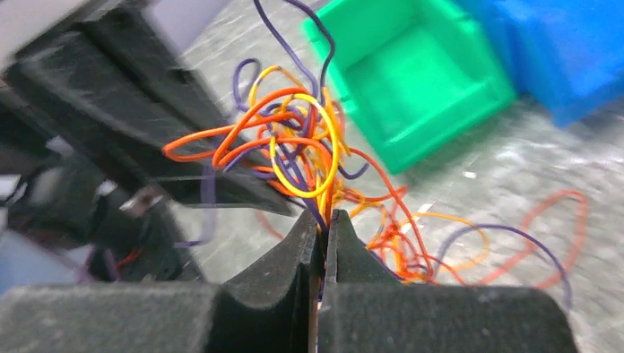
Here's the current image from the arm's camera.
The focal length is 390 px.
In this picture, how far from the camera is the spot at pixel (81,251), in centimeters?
55.0 centimeters
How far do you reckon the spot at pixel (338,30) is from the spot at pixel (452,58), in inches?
4.7 inches
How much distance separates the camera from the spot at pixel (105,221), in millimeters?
441 millimeters
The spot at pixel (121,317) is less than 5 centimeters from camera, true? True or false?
true
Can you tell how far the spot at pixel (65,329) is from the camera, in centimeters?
3.3 centimeters
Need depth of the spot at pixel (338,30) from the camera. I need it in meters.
0.400 meters
